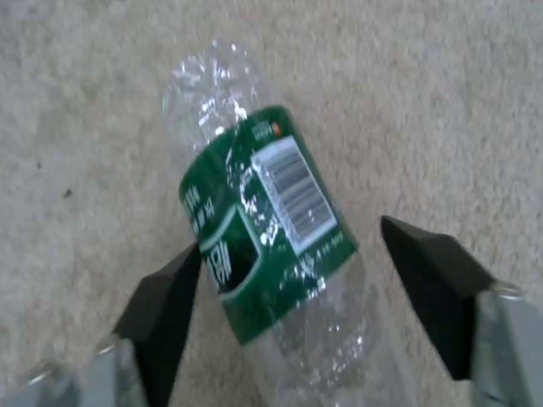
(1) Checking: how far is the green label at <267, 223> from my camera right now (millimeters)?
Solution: About 89mm.
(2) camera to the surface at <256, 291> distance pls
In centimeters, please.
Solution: About 8.9cm.
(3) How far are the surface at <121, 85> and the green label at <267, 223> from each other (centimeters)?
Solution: About 11.6cm.
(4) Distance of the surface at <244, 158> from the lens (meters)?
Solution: About 0.092m.
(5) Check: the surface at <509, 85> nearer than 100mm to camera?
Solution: No.
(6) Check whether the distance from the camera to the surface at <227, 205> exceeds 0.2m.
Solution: No.
